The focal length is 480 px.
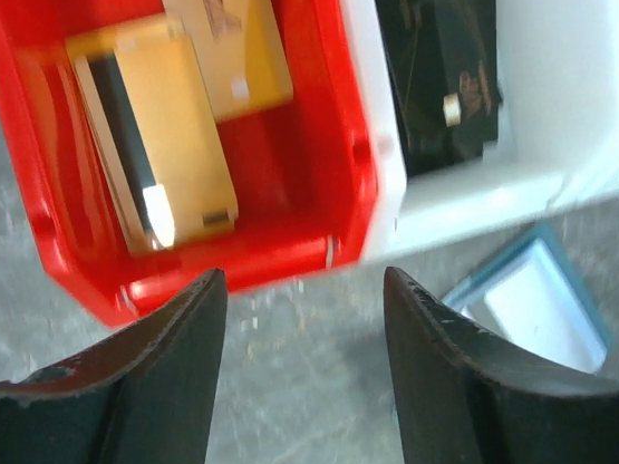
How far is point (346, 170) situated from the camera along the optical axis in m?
0.19

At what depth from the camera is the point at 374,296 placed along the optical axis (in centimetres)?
27.1

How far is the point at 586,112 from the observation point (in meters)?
0.22

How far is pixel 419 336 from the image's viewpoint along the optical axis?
0.10 meters

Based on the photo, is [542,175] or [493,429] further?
[542,175]

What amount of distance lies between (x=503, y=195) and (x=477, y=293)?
7.2 centimetres

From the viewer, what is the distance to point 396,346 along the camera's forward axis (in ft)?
0.42

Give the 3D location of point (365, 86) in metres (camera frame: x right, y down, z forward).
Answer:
(0.021, -0.054, 0.176)

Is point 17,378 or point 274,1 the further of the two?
point 17,378

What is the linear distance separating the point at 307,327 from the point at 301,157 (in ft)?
0.30

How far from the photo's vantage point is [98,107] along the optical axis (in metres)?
0.22

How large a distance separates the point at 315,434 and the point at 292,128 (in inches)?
6.75

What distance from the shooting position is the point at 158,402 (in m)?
0.08

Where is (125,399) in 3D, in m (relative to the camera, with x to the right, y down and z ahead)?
(-0.026, 0.024, 0.068)

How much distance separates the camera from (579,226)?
0.29 metres

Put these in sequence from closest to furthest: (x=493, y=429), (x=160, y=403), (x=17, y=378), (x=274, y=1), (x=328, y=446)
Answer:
(x=493, y=429), (x=160, y=403), (x=274, y=1), (x=17, y=378), (x=328, y=446)

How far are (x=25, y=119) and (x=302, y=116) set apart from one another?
0.12 metres

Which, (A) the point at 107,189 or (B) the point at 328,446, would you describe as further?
(B) the point at 328,446

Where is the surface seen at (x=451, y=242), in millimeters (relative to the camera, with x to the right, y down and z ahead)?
(81, 6, 275)

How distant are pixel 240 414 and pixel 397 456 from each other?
0.328 feet

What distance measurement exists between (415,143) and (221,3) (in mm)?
117

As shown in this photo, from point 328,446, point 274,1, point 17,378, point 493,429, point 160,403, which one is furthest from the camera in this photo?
point 328,446

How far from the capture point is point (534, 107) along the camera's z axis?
0.25 meters
